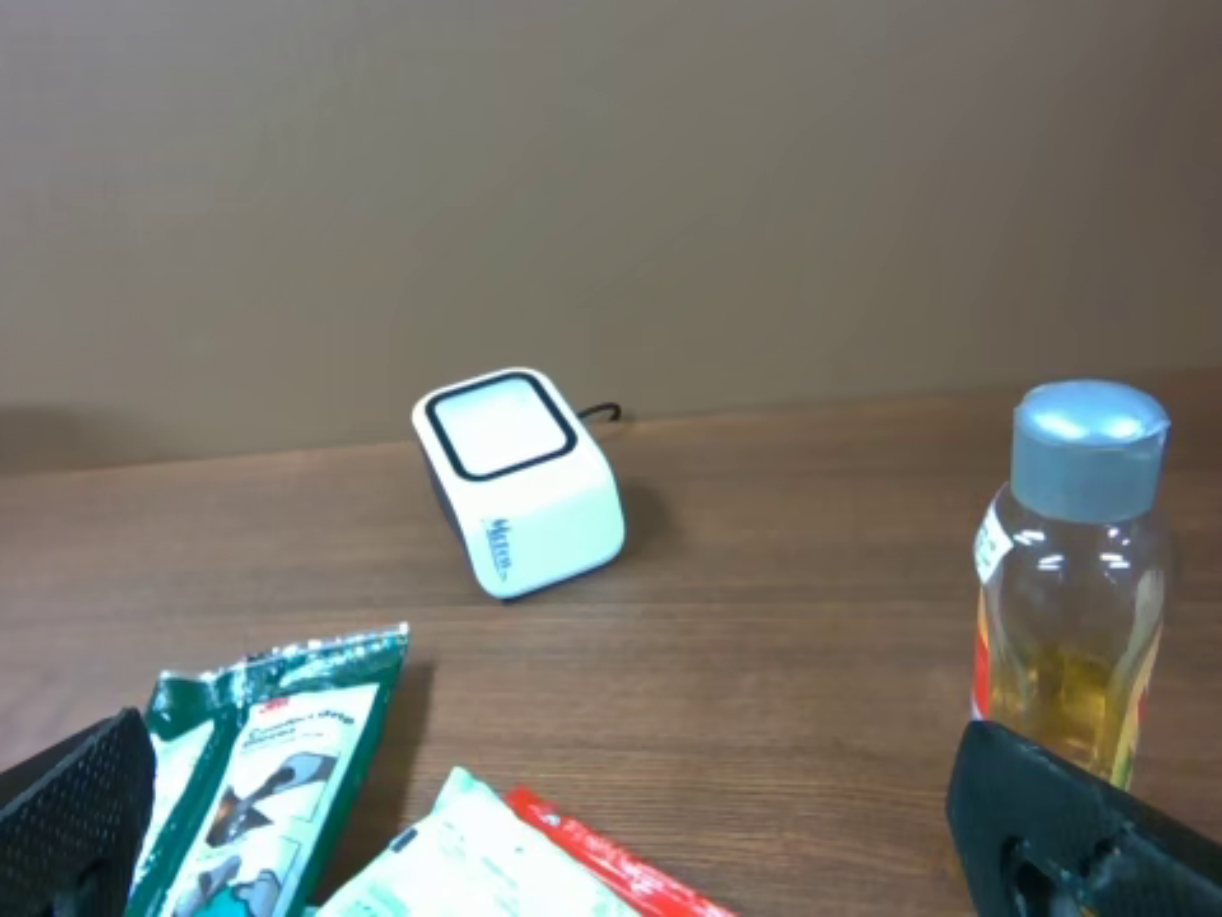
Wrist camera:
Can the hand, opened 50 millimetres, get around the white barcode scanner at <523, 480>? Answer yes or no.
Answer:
No.
